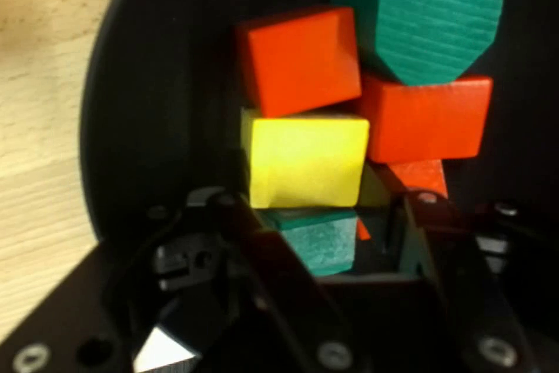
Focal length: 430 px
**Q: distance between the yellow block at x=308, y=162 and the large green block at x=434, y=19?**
approx. 2.1 inches

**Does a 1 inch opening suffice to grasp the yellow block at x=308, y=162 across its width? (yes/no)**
no

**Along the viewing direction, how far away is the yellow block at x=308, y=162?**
approx. 5.4 inches

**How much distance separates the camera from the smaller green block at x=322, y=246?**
approx. 5.6 inches

